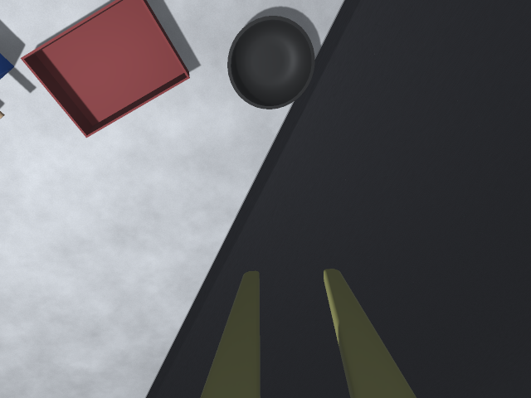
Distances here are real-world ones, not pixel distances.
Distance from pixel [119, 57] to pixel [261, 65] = 13 cm
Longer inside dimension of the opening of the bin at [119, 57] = 10 cm
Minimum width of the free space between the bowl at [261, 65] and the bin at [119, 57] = 3 cm
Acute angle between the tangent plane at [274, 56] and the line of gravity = 90°
